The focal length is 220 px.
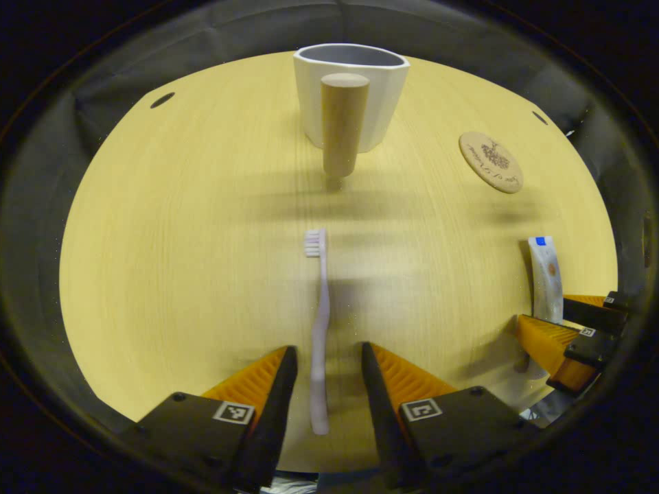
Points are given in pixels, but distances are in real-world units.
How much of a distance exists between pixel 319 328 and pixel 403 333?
5.7 centimetres

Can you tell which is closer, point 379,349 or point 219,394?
point 219,394

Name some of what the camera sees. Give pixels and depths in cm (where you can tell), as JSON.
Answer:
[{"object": "tabletop", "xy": [170, 261], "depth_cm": 14.0}, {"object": "toothbrush", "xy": [320, 329], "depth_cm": 12.9}, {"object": "cup", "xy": [352, 96]}]

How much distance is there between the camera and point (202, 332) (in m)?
0.128

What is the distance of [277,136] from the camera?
0.563 feet

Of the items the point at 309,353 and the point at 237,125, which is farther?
the point at 237,125

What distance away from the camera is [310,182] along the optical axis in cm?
15.7

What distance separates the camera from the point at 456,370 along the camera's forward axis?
0.123 metres

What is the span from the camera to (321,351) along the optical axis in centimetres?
12.5

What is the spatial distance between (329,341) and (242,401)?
0.238 ft

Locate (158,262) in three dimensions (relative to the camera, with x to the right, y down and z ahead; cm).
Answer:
(-14.0, 1.3, 14.0)

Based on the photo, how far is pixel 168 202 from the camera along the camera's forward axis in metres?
0.154

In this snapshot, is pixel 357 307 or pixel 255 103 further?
pixel 255 103

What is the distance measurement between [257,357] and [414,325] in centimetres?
11.0

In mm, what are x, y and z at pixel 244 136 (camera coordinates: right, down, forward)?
(-79, -119, 172)

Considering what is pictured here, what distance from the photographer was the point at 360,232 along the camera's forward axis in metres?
0.148

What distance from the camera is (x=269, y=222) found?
0.488ft

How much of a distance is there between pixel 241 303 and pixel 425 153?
0.206 meters
